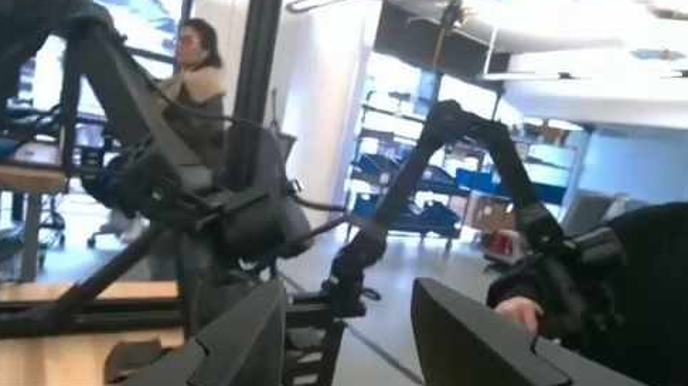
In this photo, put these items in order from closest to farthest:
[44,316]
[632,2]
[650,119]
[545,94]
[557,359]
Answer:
[557,359] → [44,316] → [632,2] → [650,119] → [545,94]

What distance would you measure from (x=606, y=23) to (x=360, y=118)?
2.420m

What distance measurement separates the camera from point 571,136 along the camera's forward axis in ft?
16.546

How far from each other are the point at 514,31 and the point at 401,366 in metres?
4.083

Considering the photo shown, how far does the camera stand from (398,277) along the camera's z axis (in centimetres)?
417.4

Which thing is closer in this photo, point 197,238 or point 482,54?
point 197,238

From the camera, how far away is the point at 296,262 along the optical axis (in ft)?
12.768

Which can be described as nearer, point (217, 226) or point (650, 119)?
point (217, 226)

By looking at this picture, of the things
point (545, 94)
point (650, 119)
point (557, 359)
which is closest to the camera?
point (557, 359)

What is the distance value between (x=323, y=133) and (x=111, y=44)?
4100 mm

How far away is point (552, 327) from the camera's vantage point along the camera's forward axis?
573mm

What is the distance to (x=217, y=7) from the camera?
13.845 feet

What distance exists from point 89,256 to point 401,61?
360.7 centimetres

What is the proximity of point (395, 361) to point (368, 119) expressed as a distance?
297.1 centimetres

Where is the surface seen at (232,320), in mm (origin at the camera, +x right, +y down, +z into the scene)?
(-20, 22, 78)

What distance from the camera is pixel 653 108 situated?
4663 mm

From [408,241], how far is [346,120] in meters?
1.623

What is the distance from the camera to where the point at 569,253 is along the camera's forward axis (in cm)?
63.2

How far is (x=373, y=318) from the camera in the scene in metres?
3.131

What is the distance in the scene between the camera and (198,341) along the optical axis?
7.0 cm

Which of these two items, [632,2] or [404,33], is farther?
[404,33]

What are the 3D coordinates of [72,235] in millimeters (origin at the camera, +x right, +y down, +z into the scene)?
(-2113, 328, 3400)

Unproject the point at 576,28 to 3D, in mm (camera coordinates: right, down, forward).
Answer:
(2272, -1603, 4733)
